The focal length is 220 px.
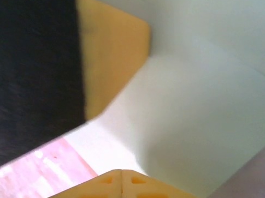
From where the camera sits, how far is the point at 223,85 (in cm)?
7.7

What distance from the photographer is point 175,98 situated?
0.088 metres

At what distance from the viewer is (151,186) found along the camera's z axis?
0.074 metres

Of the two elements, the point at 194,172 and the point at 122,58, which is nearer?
the point at 122,58

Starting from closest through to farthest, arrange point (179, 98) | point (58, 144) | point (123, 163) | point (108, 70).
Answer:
point (108, 70)
point (179, 98)
point (123, 163)
point (58, 144)

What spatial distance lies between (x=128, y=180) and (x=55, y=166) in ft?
0.304

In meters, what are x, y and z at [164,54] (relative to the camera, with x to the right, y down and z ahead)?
(0.013, -0.018, 0.086)

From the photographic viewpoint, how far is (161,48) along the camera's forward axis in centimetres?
8.6

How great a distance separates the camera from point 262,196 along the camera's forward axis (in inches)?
3.07

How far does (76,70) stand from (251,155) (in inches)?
2.61

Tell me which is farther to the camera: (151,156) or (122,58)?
(151,156)

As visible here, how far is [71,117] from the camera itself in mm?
59

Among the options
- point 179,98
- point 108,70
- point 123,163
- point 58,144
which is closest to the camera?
point 108,70

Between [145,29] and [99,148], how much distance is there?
7.2cm

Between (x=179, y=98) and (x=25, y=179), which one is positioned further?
(x=25, y=179)

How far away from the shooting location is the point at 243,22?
0.225 feet

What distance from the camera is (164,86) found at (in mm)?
89

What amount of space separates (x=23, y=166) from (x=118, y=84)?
0.157 m

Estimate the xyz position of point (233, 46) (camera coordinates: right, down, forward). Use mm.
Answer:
(33, -17, 72)

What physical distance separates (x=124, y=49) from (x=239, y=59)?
0.038 meters

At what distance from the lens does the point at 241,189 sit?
0.268ft

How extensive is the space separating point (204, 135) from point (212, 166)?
1.3 cm

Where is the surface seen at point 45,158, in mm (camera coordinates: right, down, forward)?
(-66, 45, 158)
